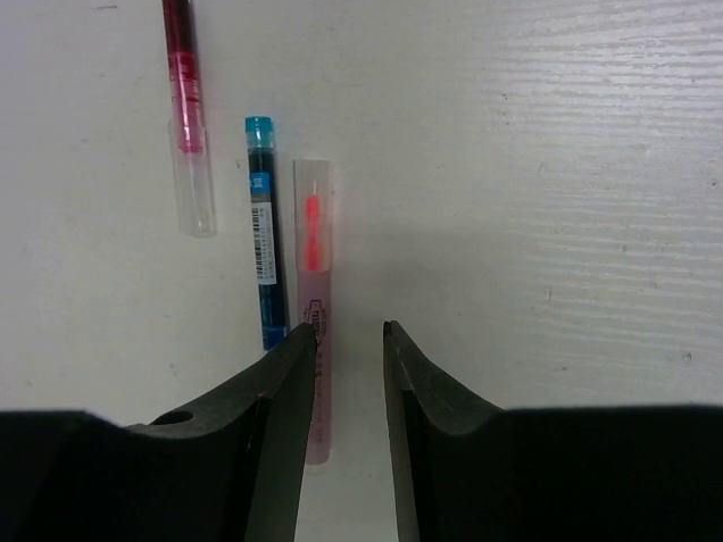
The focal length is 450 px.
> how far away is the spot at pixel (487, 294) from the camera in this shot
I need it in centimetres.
Around 15.0 centimetres.
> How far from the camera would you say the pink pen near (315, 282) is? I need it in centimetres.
16.5 centimetres.
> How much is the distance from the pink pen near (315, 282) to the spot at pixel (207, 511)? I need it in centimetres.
Around 11.1 centimetres, point to point.
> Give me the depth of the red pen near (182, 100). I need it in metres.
It's roughly 0.167 metres from the lens.
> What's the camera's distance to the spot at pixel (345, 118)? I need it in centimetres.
The spot at pixel (345, 118) sits about 15.4 centimetres away.
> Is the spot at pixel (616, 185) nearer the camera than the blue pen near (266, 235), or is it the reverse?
That's the spot at pixel (616, 185).
